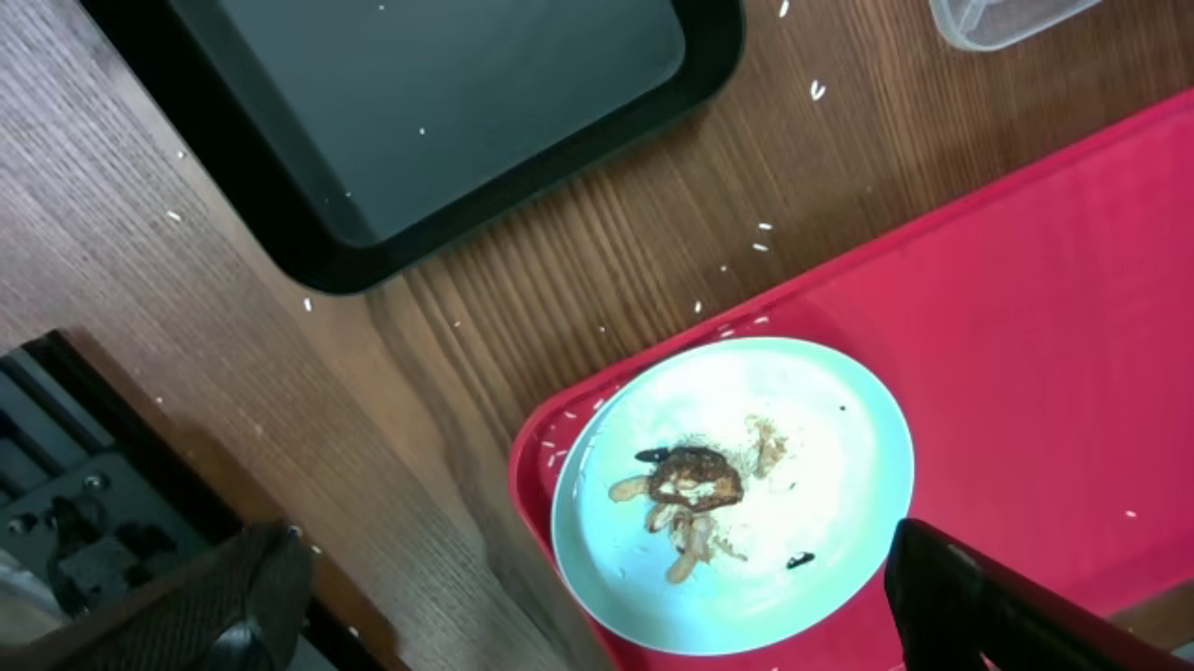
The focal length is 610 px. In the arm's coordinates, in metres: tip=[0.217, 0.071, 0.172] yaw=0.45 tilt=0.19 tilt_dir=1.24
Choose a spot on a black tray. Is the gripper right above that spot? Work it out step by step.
Black tray: pixel (329, 248)
Going straight down, the gripper lands at: (540, 280)
Error right in the picture: about -0.086 m
Error up in the picture: about 0.017 m
Picture right, in the arm's axes = (cos(yaw), sin(yaw)) = (cos(0.45), sin(0.45)) = (0.900, 0.435)
Picture up, in the arm's axes = (-sin(yaw), cos(yaw)) = (-0.435, 0.900)
Move = error right * picture right + error up * picture up = -0.086 * (0.900, 0.435) + 0.017 * (-0.435, 0.900) = (-0.085, -0.022) m
New position = tip + move = (0.217, 0.071) + (-0.085, -0.022) = (0.132, 0.049) m
Length of the move = sqrt((-0.085)^2 + (-0.022)^2) = 0.088 m
Lined up (within 0.02 m)? 0.088 >= 0.02, so no
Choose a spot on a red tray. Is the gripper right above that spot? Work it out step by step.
Red tray: pixel (1010, 308)
Going straight down, the gripper lands at: (540, 280)
Error right in the picture: about 0.237 m
Error up in the picture: about -0.018 m
Picture right, in the arm's axes = (cos(yaw), sin(yaw)) = (cos(0.45), sin(0.45)) = (0.900, 0.435)
Picture up, in the arm's axes = (-sin(yaw), cos(yaw)) = (-0.435, 0.900)
Move = error right * picture right + error up * picture up = 0.237 * (0.900, 0.435) + (-0.018) * (-0.435, 0.900) = (0.221, 0.087) m
New position = tip + move = (0.217, 0.071) + (0.221, 0.087) = (0.438, 0.158) m
Length of the move = sqrt(0.221^2 + 0.087^2) = 0.238 m
Lined up (within 0.02 m)? 0.238 >= 0.02, so no
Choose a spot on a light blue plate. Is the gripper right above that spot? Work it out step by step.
Light blue plate: pixel (722, 614)
Going straight down, the gripper lands at: (540, 280)
Error right in the picture: about 0.097 m
Error up in the picture: about -0.189 m
Picture right, in the arm's axes = (cos(yaw), sin(yaw)) = (cos(0.45), sin(0.45)) = (0.900, 0.435)
Picture up, in the arm's axes = (-sin(yaw), cos(yaw)) = (-0.435, 0.900)
Move = error right * picture right + error up * picture up = 0.097 * (0.900, 0.435) + (-0.189) * (-0.435, 0.900) = (0.170, -0.128) m
New position = tip + move = (0.217, 0.071) + (0.170, -0.128) = (0.387, -0.057) m
Length of the move = sqrt(0.170^2 + (-0.128)^2) = 0.213 m
Lined up (within 0.02 m)? 0.213 >= 0.02, so no
